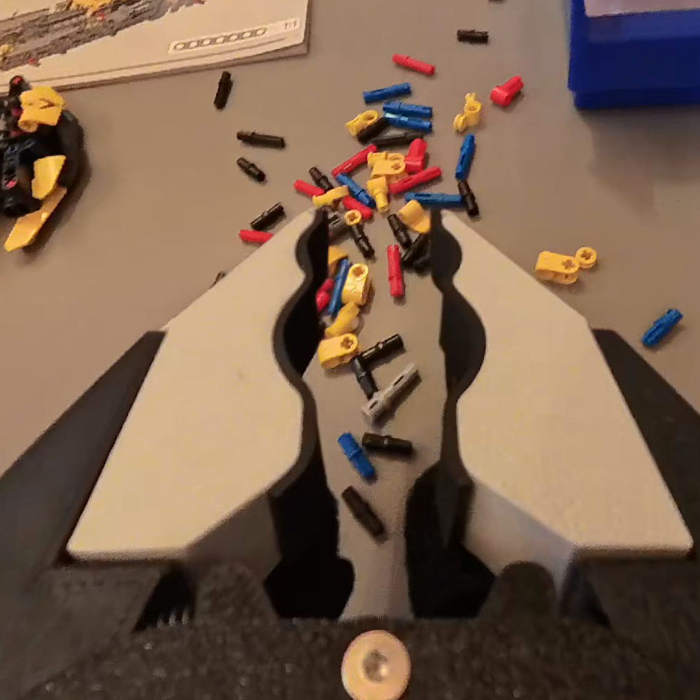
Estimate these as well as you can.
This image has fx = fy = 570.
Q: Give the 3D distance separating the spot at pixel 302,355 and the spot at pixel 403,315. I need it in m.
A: About 0.112 m.
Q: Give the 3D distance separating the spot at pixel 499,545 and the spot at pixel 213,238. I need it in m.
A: About 0.207 m.
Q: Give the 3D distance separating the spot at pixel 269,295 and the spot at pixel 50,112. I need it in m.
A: About 0.231 m.
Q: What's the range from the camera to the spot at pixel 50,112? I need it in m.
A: About 0.266 m.
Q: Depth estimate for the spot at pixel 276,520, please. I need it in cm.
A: About 7.4 cm.
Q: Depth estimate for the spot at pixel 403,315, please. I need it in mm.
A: About 214 mm.
